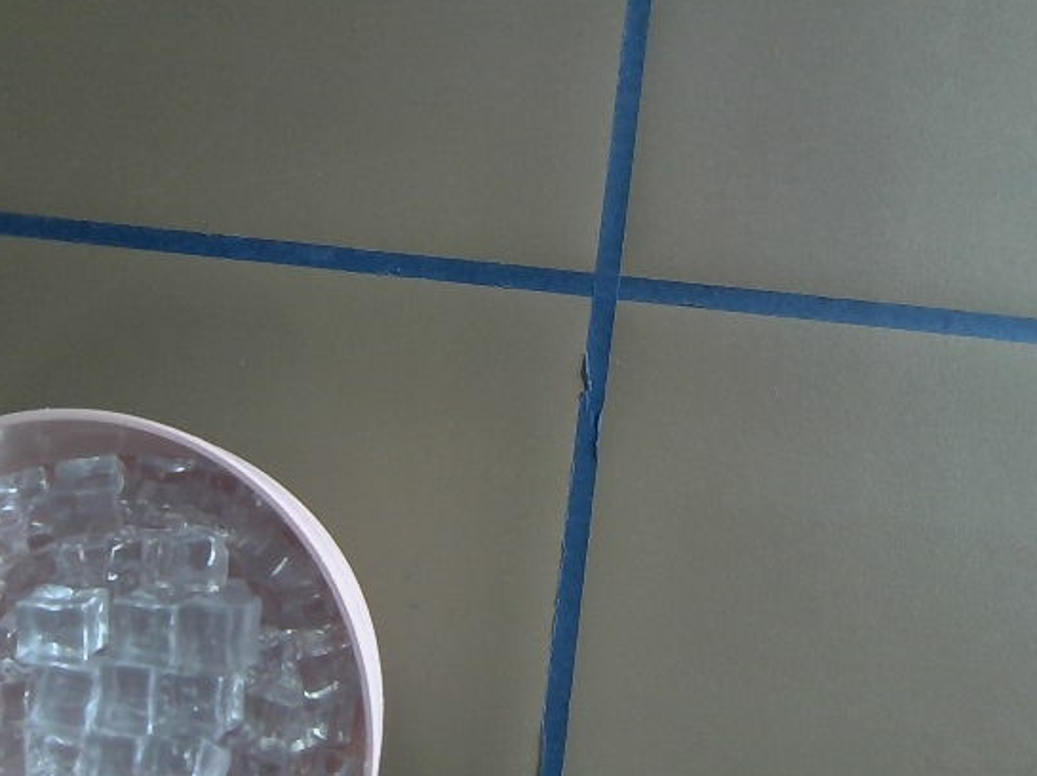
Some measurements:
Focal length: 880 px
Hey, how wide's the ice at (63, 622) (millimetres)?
32 millimetres
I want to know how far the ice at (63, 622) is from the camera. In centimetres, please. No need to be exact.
31 centimetres
